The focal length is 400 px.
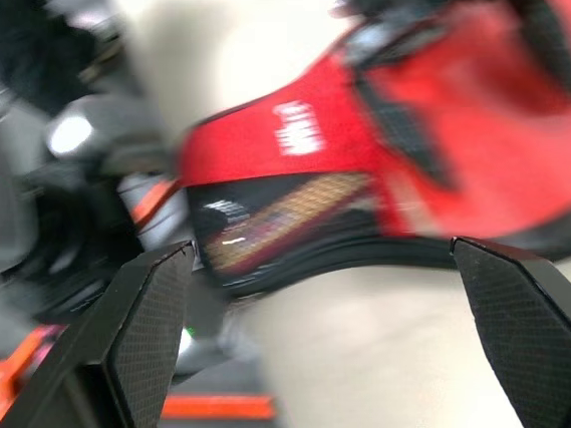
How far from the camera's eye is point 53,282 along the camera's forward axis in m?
0.32

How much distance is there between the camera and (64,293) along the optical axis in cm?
32.8

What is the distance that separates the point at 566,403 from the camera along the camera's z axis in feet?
0.21

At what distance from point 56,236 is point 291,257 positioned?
21.1 cm

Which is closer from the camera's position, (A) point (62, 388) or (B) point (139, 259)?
(A) point (62, 388)

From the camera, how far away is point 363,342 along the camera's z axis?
0.720 feet

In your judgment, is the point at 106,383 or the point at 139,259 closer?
the point at 106,383

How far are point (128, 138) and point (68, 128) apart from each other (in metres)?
0.08

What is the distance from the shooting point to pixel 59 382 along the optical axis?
5.2cm

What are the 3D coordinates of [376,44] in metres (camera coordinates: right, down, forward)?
(0.042, -0.079, 0.182)

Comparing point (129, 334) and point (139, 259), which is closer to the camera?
point (129, 334)

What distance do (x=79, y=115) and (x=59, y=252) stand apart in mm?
202

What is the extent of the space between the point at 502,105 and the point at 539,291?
0.16m

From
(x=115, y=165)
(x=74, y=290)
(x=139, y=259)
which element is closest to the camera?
(x=139, y=259)

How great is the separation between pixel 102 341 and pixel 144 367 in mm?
11

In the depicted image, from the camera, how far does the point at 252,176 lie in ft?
0.77

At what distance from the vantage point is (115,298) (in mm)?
68

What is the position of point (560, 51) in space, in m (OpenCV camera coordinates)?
(0.127, -0.075, 0.181)

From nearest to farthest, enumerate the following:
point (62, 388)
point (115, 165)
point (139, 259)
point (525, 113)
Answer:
point (62, 388)
point (139, 259)
point (525, 113)
point (115, 165)

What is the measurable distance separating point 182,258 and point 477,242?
7.2 cm

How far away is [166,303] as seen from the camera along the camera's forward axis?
0.08 metres

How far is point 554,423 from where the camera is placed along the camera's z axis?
0.215ft

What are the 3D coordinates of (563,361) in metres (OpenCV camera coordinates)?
(0.046, 0.024, 0.064)
